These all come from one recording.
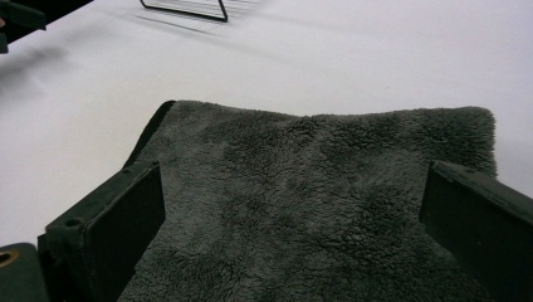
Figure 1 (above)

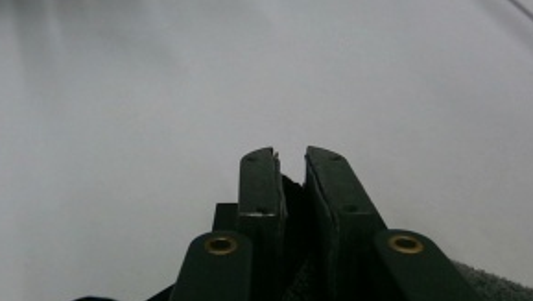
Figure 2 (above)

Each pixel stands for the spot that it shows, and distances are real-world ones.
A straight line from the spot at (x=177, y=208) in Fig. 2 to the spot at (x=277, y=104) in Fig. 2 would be 6.2 cm long.
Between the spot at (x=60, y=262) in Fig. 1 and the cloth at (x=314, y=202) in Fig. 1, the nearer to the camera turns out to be the spot at (x=60, y=262) in Fig. 1.
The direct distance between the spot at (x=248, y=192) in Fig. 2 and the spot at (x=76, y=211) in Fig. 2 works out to 9.3 cm.
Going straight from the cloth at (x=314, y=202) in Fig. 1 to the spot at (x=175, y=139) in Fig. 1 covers 10.0 cm.
